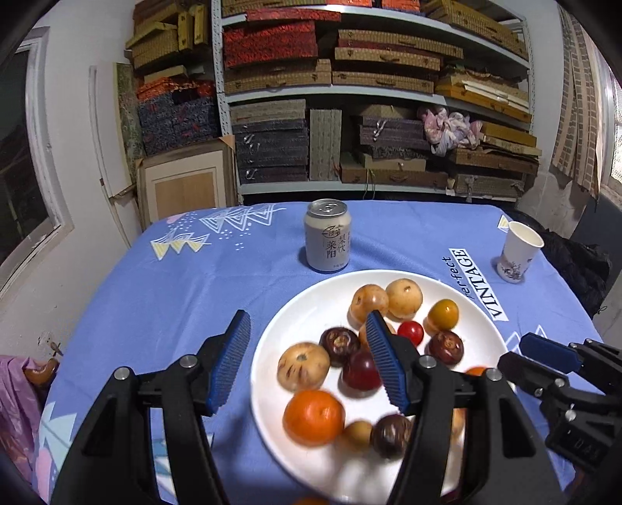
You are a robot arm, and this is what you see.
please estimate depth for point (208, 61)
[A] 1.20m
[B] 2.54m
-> [A] 1.20m
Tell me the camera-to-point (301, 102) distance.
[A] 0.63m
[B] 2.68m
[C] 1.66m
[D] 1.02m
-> [D] 1.02m
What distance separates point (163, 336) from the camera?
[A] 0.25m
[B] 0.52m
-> [A] 0.25m
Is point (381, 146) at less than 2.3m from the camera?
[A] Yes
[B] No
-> [A] Yes
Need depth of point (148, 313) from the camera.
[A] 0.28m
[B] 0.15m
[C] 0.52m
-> [A] 0.28m
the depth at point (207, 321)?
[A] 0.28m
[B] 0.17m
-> [A] 0.28m
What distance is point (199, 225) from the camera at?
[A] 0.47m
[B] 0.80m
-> [A] 0.47m
